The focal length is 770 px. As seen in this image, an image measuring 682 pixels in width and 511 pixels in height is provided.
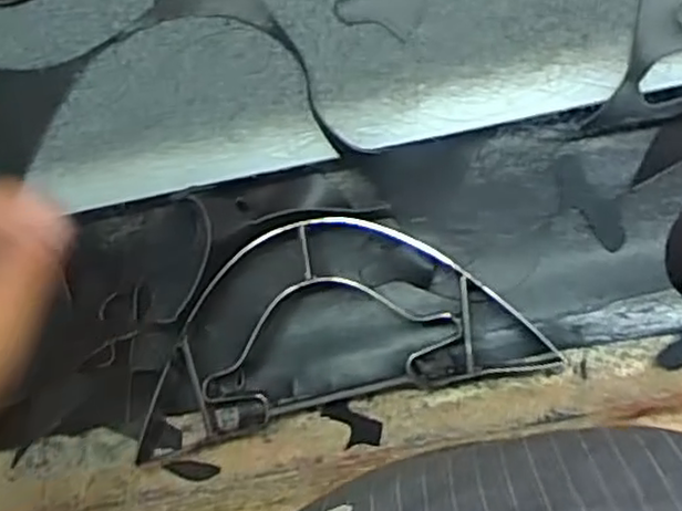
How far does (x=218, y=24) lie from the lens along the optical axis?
1.505 ft

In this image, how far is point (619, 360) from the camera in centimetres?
47.3

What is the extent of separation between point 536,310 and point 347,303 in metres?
0.12

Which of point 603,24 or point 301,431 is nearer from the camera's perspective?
point 603,24

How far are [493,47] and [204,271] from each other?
21.5 centimetres

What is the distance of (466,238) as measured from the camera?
484mm

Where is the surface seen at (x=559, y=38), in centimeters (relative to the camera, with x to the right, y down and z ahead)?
(12.5, -12.5, 43.8)

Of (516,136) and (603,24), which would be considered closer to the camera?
(603,24)

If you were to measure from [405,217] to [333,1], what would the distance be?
137 mm

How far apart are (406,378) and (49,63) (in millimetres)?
287

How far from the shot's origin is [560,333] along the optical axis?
0.47 metres

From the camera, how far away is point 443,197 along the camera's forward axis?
0.49 metres

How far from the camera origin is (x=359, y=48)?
452 millimetres

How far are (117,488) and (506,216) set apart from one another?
1.011ft

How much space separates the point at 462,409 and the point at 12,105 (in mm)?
334

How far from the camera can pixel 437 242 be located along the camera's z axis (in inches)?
19.05

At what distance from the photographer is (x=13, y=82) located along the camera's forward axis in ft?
1.56

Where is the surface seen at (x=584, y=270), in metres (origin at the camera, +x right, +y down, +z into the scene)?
(0.151, 0.009, 0.475)

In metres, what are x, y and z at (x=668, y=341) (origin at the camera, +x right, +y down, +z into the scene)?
(0.200, 0.052, 0.466)

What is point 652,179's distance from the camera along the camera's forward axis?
0.47 m

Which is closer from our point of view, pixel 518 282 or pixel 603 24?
pixel 603 24
